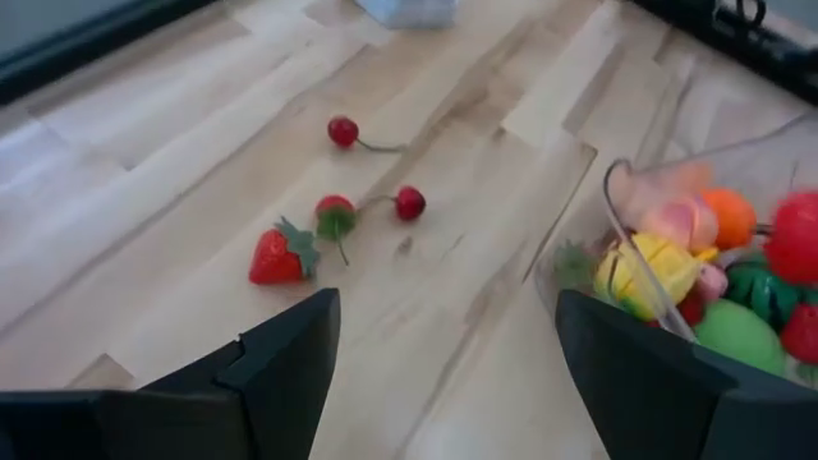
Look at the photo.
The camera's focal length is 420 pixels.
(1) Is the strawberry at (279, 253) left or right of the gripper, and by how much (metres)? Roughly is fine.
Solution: Left by 0.09 metres.
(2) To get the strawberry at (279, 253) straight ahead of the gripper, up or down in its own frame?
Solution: Down.
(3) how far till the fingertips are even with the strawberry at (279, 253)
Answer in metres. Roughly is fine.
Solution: About 0.13 metres.
